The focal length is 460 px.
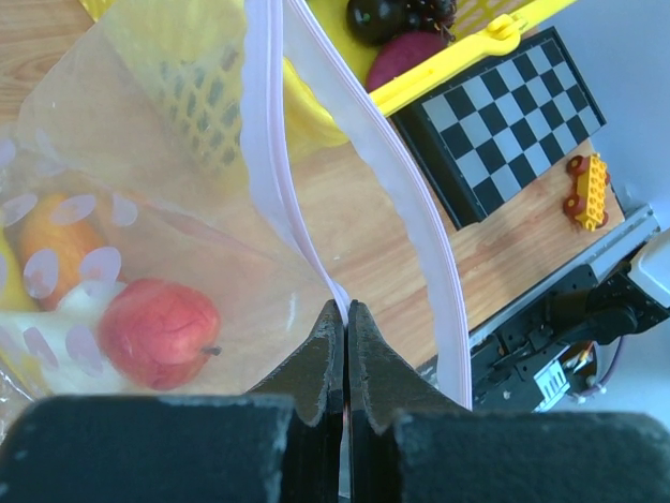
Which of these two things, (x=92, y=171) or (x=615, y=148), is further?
(x=615, y=148)

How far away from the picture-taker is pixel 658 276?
0.424 meters

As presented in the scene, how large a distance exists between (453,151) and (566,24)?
38.4 cm

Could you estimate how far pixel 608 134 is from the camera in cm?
72.2

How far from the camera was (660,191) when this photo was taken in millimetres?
698

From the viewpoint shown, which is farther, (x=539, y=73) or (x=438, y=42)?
(x=539, y=73)

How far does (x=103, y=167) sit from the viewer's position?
0.357m

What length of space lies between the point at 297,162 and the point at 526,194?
1.045 ft

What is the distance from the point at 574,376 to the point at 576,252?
16.7 cm

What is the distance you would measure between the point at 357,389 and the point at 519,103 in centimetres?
57.6

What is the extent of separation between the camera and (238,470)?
0.103 feet

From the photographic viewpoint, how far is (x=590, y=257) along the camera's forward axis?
628 mm

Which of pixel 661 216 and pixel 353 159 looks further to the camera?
pixel 661 216

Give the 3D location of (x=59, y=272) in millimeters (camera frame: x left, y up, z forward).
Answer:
(186, -15, 318)

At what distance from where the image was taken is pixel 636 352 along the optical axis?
0.629 meters

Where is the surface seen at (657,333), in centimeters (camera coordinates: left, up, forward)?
(-47.7, -12.0, 66.0)

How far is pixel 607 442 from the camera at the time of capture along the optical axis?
0.032 m
